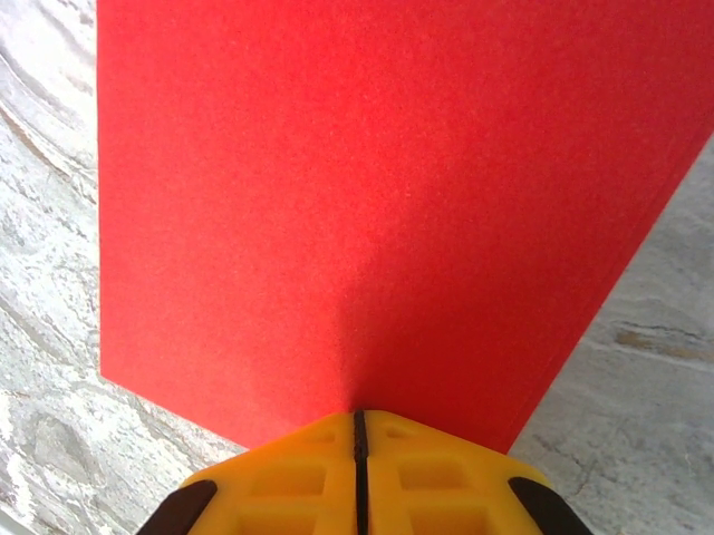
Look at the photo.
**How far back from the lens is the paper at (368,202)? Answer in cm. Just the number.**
7.4

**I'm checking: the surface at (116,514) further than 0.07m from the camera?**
yes

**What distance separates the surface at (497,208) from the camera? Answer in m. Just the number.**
0.067

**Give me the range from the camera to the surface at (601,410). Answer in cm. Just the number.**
7.3

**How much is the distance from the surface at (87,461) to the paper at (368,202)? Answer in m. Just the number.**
0.139

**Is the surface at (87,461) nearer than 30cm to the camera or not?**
yes

